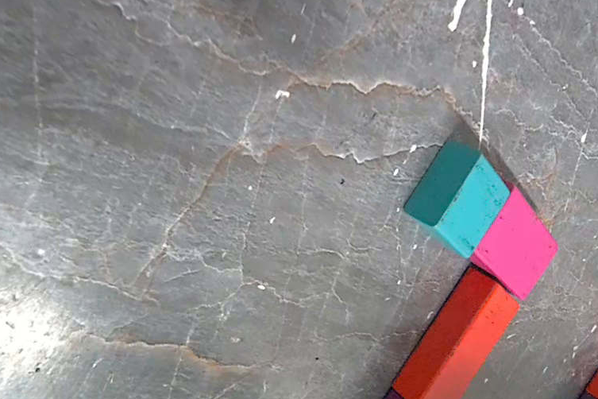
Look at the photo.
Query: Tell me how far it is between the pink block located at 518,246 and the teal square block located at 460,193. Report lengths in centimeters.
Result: ~5.4 cm
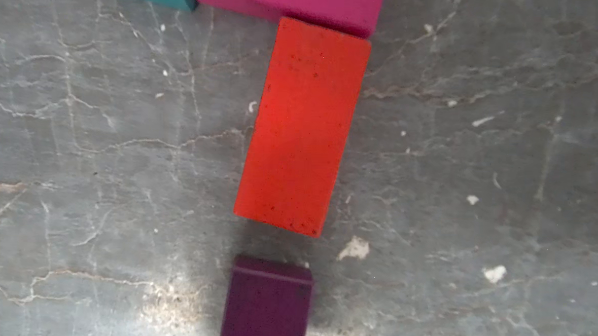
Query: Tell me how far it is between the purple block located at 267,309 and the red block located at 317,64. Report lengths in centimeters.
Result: ~7.6 cm
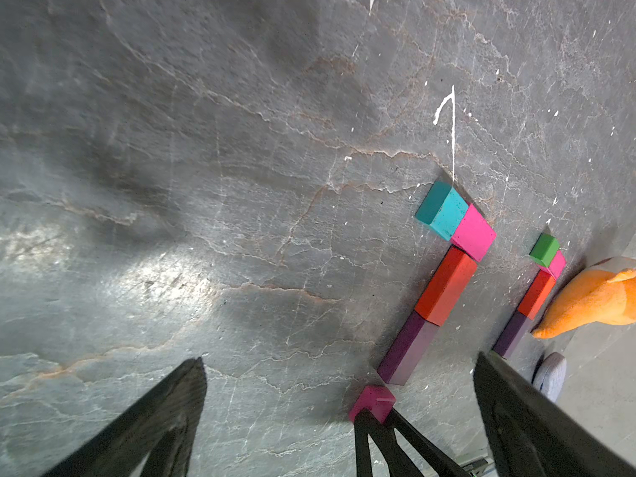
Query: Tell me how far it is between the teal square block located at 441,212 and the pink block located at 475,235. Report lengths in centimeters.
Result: ~5.3 cm
